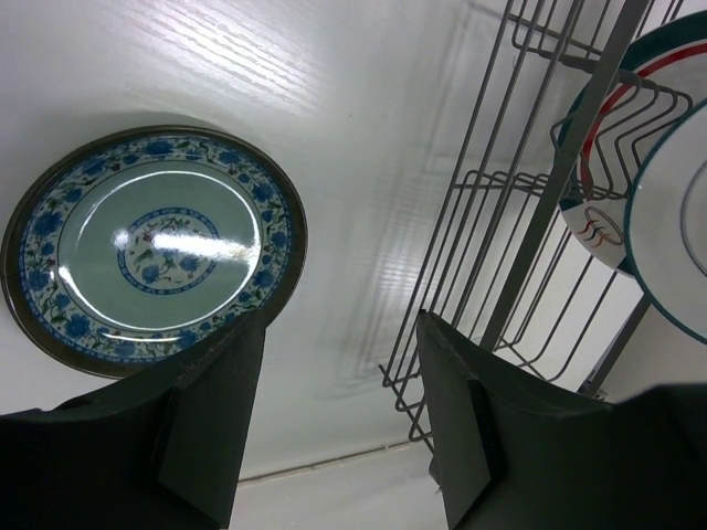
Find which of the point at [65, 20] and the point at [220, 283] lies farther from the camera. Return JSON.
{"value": "point at [220, 283]"}
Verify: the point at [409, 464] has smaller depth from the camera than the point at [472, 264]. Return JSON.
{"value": false}
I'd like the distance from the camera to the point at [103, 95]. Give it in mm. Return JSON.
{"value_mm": 188}
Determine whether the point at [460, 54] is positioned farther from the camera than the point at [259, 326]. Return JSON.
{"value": true}
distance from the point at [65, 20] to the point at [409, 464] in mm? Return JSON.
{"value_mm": 553}
